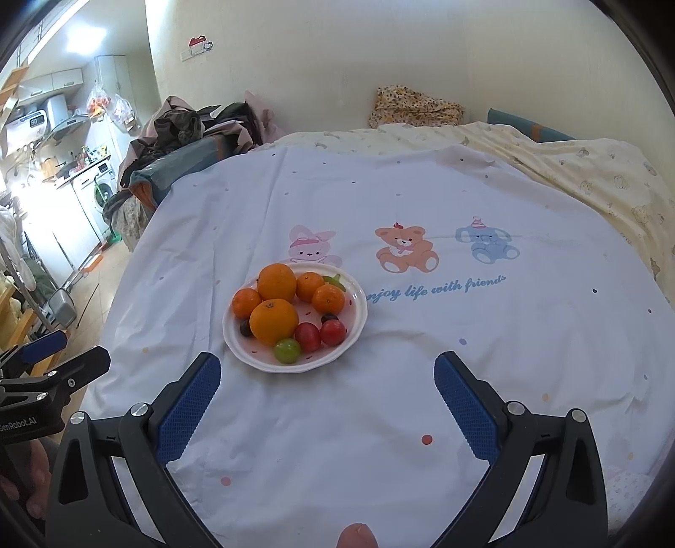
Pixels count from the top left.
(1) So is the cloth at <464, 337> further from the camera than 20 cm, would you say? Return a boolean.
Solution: true
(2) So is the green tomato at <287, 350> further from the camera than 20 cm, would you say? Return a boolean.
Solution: true
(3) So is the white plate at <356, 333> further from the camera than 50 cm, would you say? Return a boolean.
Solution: false
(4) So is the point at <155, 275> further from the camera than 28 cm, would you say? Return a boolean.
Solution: true
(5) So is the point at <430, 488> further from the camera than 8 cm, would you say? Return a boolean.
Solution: true
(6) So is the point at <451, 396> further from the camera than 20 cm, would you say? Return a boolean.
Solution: false
